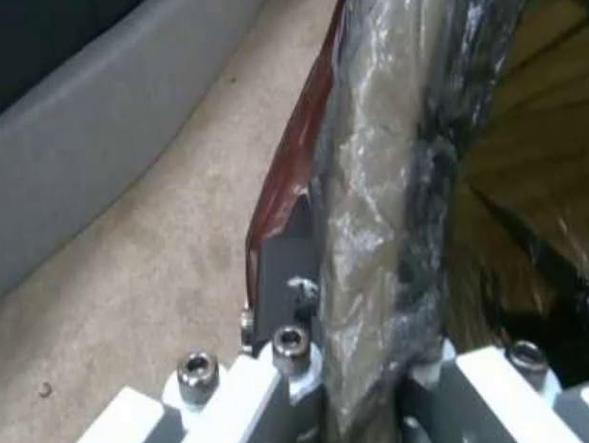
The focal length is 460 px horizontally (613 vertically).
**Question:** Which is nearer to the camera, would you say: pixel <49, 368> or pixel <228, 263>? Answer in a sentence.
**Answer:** Pixel <49, 368> is nearer the lens.

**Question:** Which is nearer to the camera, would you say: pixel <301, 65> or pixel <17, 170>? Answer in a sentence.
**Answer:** Pixel <17, 170> is nearer the lens.

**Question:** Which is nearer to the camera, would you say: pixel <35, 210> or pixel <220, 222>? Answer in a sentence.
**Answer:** Pixel <35, 210> is nearer the lens.

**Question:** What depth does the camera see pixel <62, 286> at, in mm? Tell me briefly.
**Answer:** Estimated at 606 millimetres.

